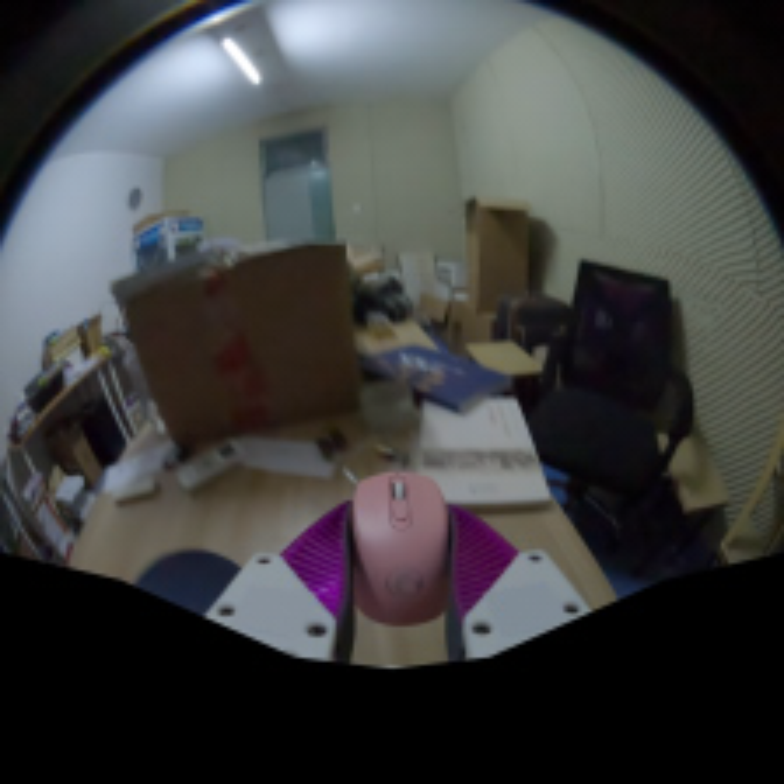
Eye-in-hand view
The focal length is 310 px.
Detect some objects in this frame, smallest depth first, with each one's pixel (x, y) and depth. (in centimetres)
1. white power strip: [201, 470]; 42.1 cm
2. large cardboard box: [267, 337]; 46.9 cm
3. white paper: [260, 453]; 48.3 cm
4. blue booklet: [453, 383]; 59.1 cm
5. black office chair: [614, 411]; 91.9 cm
6. large cardboard box: [495, 229]; 171.6 cm
7. white box: [453, 274]; 303.1 cm

